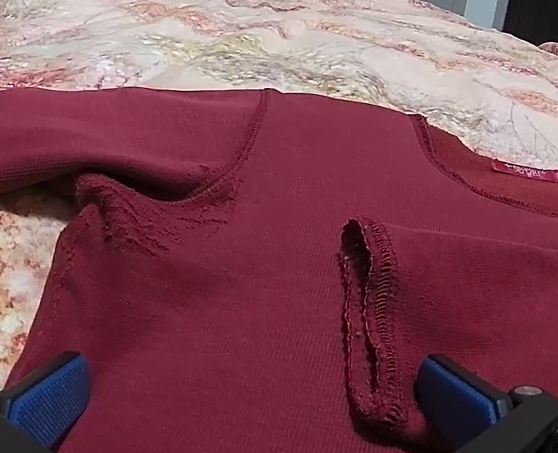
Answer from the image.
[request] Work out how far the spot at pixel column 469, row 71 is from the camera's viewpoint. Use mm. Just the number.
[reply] 646
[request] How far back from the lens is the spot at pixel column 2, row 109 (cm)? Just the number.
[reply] 22.6
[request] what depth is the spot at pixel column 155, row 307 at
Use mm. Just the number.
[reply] 149
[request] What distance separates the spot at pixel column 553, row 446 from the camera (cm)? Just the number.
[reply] 8.5
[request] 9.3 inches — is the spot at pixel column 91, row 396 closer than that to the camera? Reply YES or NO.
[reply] YES
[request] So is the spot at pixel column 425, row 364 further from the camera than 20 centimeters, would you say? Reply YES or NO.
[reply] NO
